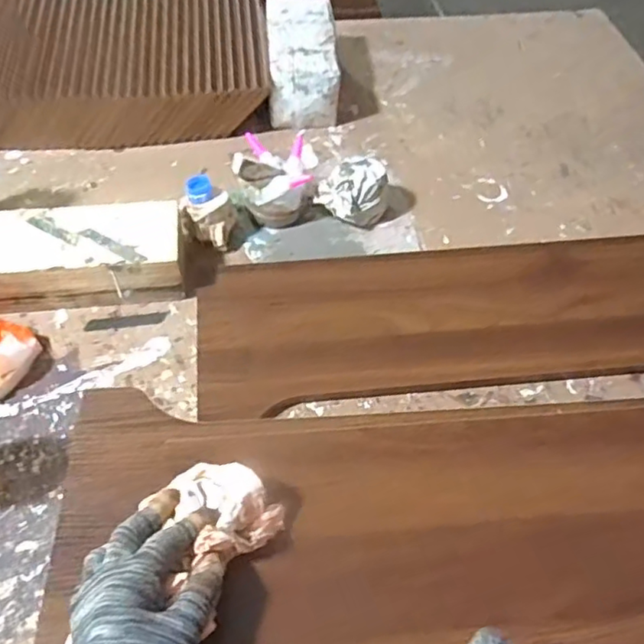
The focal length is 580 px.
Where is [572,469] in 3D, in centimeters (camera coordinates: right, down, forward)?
(21.6, 12.9, 50.0)

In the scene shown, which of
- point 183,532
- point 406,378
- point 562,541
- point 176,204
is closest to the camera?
point 183,532

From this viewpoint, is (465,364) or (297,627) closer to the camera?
(297,627)

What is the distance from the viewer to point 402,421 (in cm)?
51.2

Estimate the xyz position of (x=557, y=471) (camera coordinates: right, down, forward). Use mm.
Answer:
(202, 130, 498)

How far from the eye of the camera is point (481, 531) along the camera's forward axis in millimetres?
465

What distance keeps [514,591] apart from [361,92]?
0.87 m

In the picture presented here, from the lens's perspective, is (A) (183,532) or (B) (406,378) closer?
(A) (183,532)

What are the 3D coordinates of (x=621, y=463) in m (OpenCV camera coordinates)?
(0.258, 0.124, 0.502)

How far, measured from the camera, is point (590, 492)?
490mm

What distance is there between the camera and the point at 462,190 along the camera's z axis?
93.4 centimetres

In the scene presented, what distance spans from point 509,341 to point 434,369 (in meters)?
0.12

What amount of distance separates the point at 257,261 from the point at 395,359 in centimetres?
25.3

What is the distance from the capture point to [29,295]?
71.9 cm

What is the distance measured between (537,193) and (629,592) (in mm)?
644

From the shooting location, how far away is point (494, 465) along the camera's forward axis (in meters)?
0.50

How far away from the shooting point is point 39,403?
65.2cm

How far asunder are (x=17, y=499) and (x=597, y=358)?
697 mm

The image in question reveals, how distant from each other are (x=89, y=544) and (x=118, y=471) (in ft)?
0.22

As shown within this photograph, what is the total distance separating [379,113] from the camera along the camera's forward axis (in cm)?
105.2

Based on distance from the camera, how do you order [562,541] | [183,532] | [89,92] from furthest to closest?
[89,92]
[562,541]
[183,532]

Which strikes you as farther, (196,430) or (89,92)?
(89,92)

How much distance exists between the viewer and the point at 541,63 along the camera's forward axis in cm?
118.0
